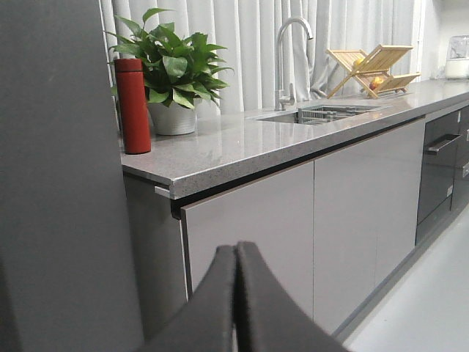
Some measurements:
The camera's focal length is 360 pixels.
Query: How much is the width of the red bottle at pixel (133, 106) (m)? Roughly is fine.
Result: 0.06 metres.
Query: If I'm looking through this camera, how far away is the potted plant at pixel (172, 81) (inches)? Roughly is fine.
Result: 39 inches.
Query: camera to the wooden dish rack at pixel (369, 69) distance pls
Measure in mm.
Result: 2074 millimetres.
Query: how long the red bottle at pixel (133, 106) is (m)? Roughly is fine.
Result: 0.22 metres.
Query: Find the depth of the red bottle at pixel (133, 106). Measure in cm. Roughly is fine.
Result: 84 centimetres.
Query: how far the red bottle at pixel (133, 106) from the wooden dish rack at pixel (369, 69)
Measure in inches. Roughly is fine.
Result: 65 inches.
